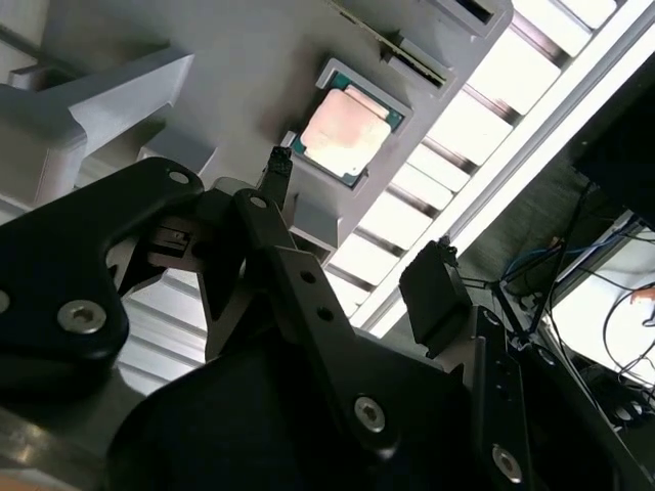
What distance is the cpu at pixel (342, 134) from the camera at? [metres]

0.239

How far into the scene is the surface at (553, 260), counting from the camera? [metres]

1.221

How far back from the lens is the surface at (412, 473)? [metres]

0.063

